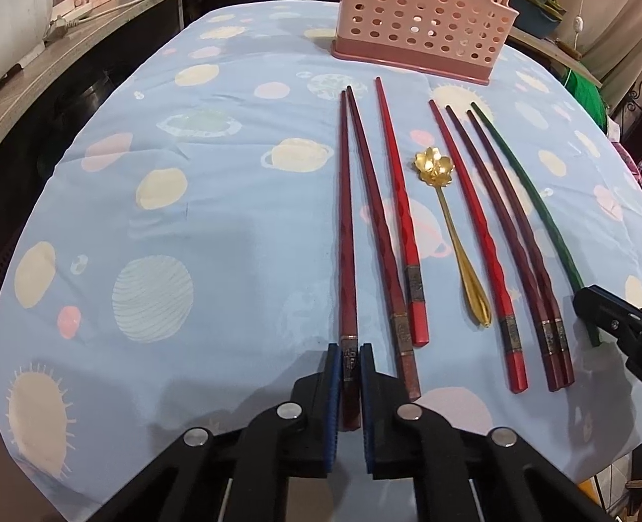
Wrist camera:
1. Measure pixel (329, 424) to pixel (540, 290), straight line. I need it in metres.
About 0.154 metres, straight-line.
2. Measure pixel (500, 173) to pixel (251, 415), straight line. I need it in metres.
About 0.223 metres, straight-line.
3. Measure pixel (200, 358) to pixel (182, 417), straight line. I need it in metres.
About 0.028 metres, straight-line.
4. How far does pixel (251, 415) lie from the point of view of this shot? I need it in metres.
0.112 metres, roughly.
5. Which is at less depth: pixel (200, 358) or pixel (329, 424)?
Pixel (329, 424).
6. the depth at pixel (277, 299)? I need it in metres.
Maybe 0.138 metres.
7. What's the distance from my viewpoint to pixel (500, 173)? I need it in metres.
About 0.193 metres.
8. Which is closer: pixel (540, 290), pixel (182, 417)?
Going with pixel (182, 417).
